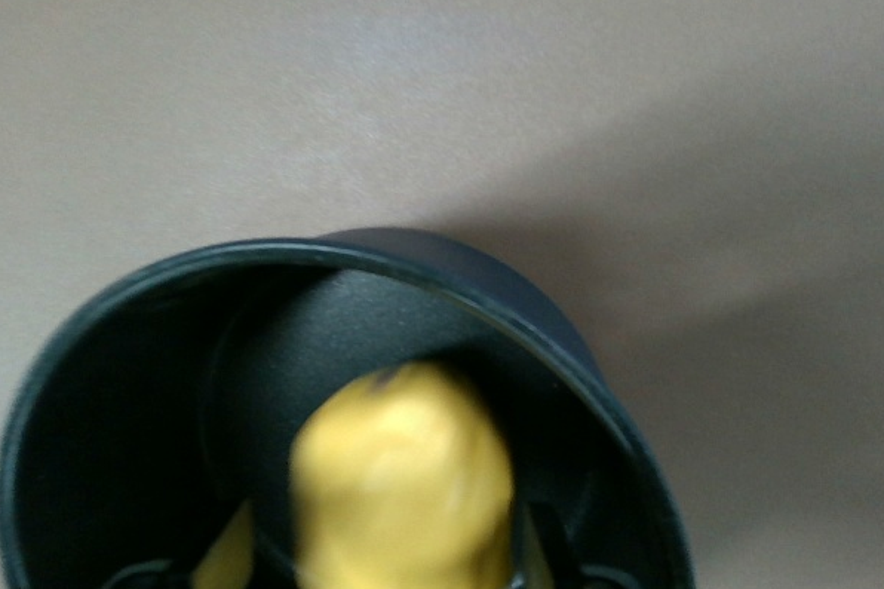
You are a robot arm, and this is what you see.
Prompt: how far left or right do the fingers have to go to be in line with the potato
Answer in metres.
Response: 0.004 metres right

